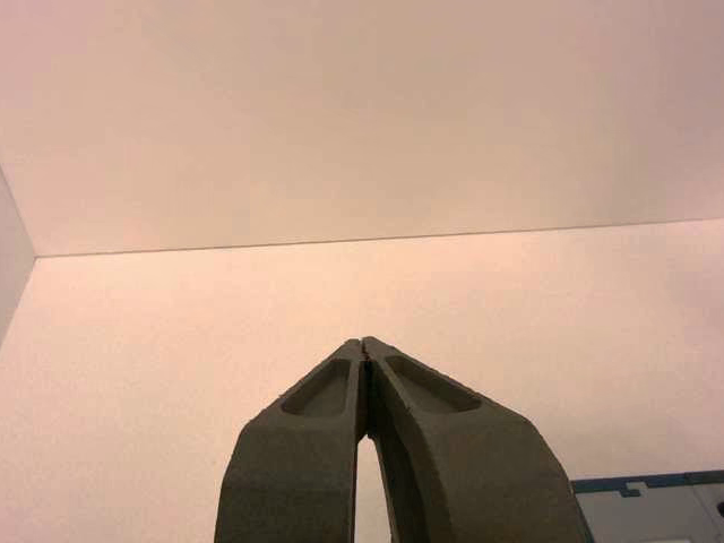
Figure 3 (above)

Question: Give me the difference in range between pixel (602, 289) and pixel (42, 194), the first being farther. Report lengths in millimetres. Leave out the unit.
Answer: 117

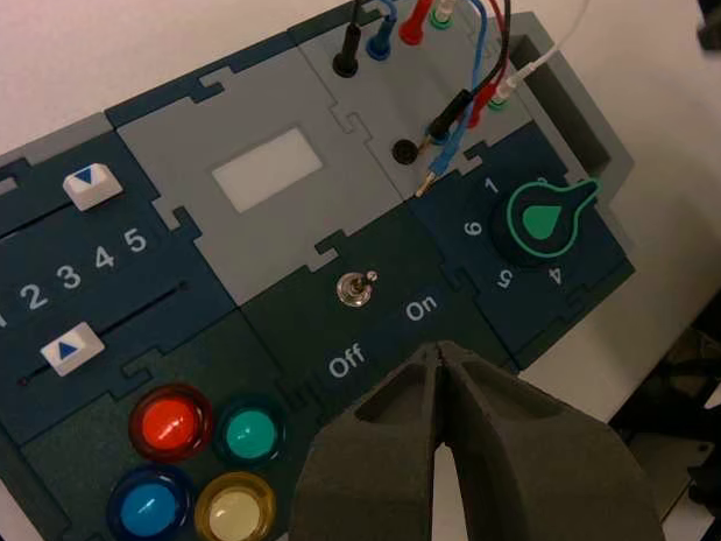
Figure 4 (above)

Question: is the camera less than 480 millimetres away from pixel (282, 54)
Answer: yes

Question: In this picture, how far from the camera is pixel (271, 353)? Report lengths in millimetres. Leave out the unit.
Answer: 234

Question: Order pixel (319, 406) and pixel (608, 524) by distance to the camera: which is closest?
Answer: pixel (608, 524)

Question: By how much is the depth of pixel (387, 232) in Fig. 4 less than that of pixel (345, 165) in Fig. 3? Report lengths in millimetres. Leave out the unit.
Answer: 361

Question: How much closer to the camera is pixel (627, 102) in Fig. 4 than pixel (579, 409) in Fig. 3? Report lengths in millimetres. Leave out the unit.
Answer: 118

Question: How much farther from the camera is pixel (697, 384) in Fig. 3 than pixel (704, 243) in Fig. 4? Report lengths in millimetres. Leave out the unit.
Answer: 173

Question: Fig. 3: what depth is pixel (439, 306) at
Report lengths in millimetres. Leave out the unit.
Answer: 624

